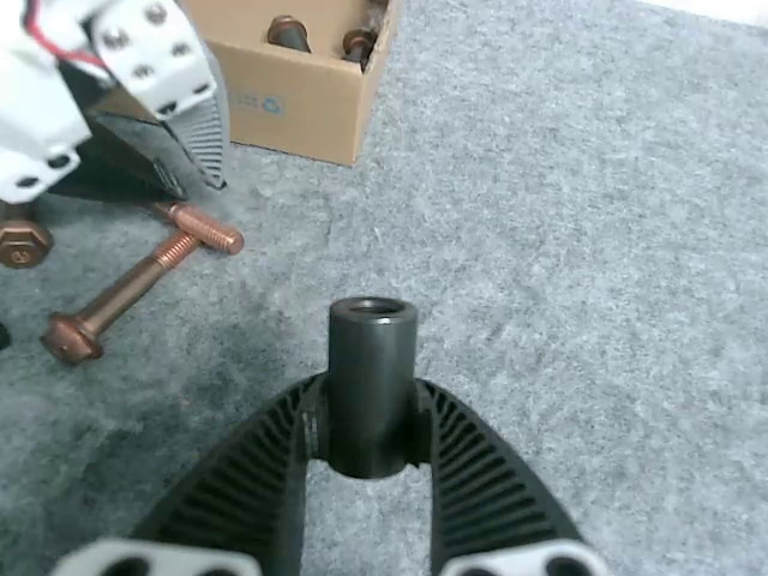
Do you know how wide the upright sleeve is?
1.8 cm

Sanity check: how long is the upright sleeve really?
3.9 cm

